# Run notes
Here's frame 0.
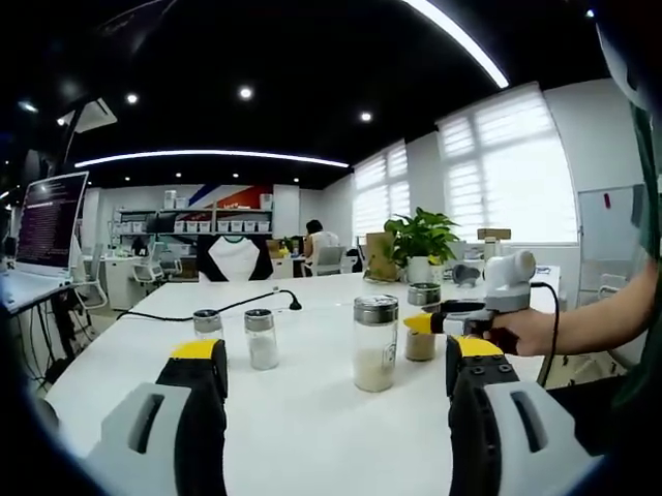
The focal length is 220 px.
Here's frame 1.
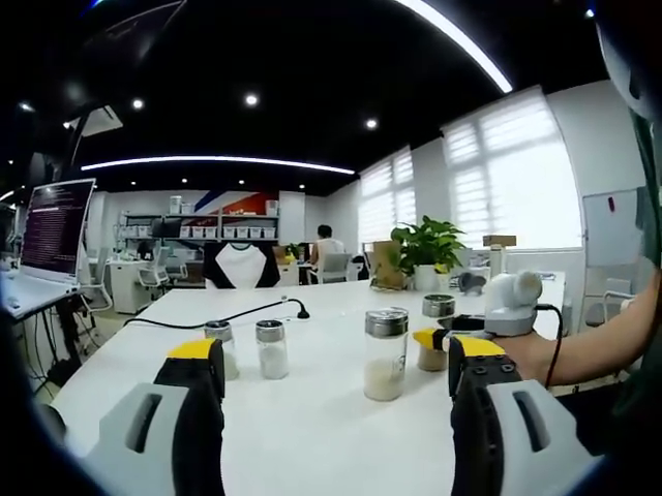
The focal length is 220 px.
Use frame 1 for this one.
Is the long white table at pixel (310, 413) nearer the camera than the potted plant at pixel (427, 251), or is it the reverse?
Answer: the long white table
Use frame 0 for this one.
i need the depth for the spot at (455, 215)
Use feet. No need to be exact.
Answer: roughly 8 feet
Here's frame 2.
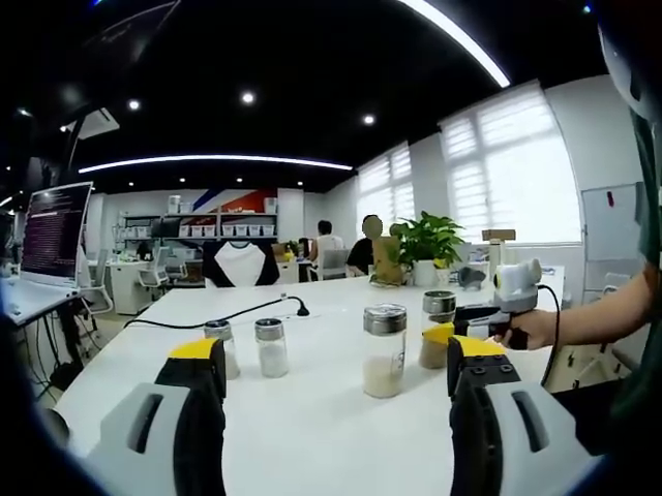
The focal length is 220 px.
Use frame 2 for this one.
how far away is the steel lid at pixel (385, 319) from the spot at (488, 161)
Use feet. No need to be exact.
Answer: roughly 9 feet
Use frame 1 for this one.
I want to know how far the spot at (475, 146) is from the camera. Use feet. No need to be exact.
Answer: roughly 7 feet
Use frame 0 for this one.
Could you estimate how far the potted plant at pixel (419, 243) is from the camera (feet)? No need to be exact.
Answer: roughly 3 feet
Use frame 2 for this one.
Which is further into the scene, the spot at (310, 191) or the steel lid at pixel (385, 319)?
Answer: the spot at (310, 191)
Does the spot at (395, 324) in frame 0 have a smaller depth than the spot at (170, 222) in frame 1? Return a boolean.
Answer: true
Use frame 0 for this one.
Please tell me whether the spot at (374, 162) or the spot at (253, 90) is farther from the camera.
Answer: the spot at (374, 162)
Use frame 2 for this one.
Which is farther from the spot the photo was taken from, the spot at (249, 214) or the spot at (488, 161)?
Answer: the spot at (249, 214)
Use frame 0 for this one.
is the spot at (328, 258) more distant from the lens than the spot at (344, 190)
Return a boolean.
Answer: false
